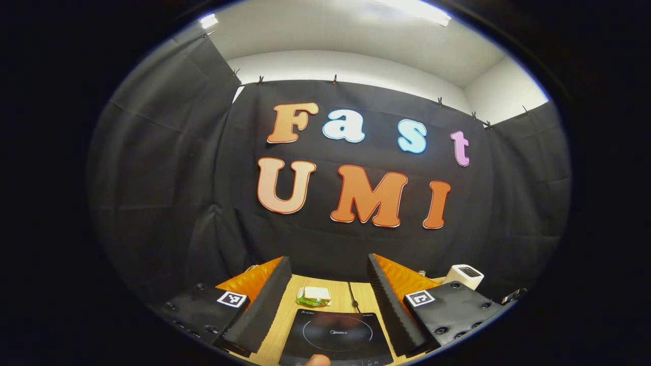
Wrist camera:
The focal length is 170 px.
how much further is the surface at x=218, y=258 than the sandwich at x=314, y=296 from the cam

7.4 inches

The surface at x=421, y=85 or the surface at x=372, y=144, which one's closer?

the surface at x=372, y=144

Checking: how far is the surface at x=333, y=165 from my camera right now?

30.7 inches

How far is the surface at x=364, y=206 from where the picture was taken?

29.6 inches

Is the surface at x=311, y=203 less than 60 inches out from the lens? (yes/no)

yes

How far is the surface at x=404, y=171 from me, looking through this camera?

29.5 inches

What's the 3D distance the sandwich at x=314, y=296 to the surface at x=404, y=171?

30.2 inches

